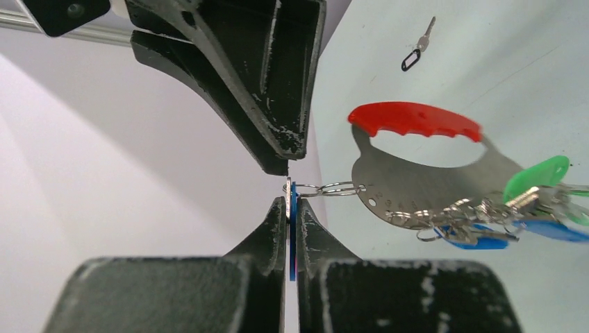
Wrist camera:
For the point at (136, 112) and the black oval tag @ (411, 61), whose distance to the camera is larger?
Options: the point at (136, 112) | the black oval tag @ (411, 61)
the point at (136, 112)
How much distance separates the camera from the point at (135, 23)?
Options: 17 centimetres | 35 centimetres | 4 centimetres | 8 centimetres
17 centimetres
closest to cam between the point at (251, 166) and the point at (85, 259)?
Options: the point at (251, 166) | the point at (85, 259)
the point at (85, 259)
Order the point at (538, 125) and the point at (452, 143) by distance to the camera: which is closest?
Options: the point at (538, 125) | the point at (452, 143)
the point at (538, 125)
